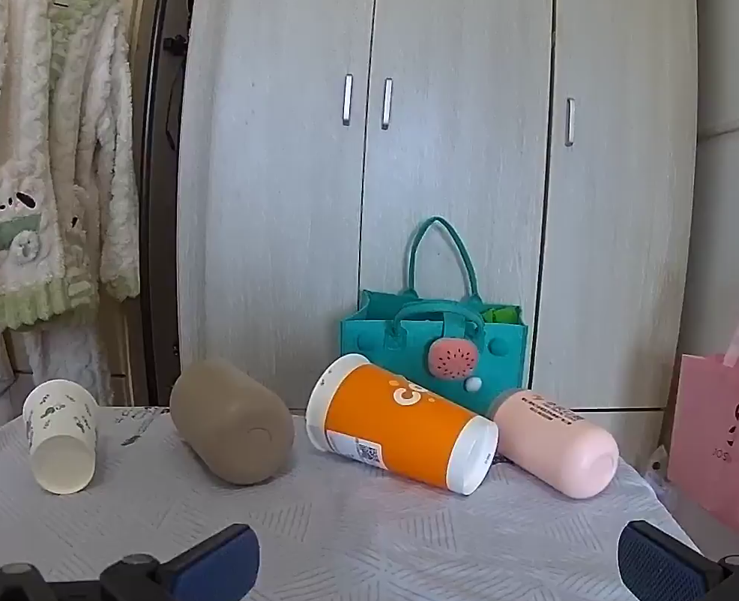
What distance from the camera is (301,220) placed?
1.041 meters

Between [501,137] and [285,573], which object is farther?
[501,137]

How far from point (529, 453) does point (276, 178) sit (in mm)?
768

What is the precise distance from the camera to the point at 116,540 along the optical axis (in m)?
0.312

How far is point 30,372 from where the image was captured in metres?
1.239

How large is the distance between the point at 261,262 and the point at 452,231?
36.0 centimetres

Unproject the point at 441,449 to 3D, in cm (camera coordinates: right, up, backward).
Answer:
(5.1, -10.6, -38.7)

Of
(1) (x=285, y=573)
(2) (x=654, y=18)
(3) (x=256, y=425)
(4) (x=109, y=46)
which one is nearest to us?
(1) (x=285, y=573)

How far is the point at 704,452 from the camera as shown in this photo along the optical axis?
0.837 meters

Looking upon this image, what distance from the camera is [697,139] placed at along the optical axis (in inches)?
42.76

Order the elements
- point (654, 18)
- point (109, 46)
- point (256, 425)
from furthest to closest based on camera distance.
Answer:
point (654, 18) → point (109, 46) → point (256, 425)

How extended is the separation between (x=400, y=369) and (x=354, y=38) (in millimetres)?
634

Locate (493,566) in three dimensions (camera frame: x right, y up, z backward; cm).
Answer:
(7.4, -16.1, -30.5)

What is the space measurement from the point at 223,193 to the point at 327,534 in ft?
2.676

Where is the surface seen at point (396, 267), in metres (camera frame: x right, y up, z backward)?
(0.051, 0.063, -1.060)

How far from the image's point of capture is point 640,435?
1.145m

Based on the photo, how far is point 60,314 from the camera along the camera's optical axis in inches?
30.24

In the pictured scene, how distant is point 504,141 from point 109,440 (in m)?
0.870

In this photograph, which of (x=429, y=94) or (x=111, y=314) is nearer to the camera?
(x=429, y=94)

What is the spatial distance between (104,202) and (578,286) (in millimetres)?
944

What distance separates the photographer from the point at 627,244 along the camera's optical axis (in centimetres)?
107.6

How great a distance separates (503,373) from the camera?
0.883 meters

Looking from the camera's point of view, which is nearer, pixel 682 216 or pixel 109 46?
pixel 109 46
